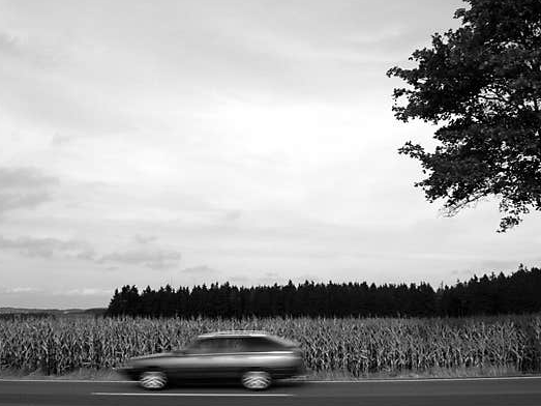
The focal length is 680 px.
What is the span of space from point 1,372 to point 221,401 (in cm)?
1513

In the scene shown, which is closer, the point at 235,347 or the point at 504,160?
the point at 235,347

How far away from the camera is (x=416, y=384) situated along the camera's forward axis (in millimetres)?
21814

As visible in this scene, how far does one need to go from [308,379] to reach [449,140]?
10.6m

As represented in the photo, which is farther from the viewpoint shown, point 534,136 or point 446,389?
point 534,136

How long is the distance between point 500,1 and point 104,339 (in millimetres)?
21679

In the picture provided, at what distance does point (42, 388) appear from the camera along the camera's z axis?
22.7m

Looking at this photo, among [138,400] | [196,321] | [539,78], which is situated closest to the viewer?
[138,400]

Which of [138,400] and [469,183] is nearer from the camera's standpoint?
[138,400]

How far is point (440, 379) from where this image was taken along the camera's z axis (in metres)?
23.2

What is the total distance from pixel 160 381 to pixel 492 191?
13.8 meters

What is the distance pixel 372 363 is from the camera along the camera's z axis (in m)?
28.2

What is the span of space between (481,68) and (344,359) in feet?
41.4

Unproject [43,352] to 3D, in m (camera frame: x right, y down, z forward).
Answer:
(-10.27, 6.79, 31.08)

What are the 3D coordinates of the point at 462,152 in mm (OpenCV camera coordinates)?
(7231, -1877, 25485)

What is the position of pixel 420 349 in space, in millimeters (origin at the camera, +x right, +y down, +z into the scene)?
(6184, 6037, 27738)

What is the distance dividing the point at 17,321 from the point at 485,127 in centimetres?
2348

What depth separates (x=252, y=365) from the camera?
2058 cm

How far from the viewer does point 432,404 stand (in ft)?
56.0

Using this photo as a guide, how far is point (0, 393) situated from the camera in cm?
2160

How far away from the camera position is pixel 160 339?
30759mm

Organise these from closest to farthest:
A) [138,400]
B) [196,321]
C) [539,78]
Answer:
[138,400] < [539,78] < [196,321]

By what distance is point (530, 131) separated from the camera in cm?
2371
